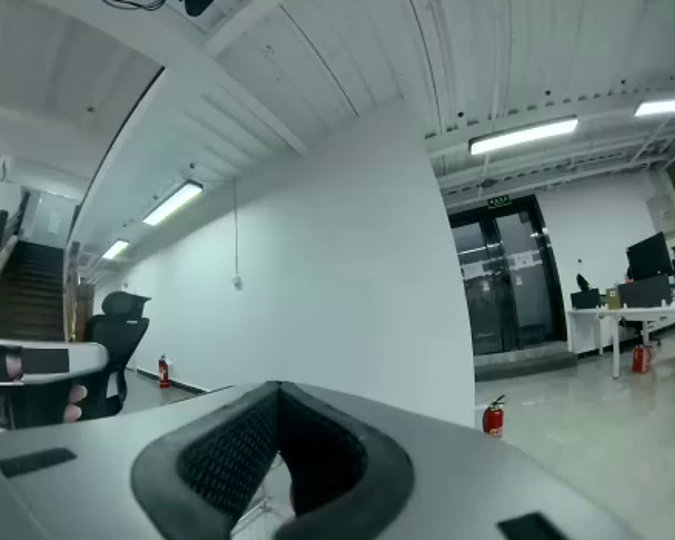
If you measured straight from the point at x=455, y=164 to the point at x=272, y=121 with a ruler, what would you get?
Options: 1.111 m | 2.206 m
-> 2.206 m
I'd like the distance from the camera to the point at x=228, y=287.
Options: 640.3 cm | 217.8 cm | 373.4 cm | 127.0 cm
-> 217.8 cm
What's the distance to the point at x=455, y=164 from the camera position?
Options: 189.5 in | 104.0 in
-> 104.0 in
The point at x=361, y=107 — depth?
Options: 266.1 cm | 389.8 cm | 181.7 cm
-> 181.7 cm
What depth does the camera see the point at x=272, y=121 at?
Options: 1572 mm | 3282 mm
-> 1572 mm
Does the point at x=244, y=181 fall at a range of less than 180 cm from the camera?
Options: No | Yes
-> No
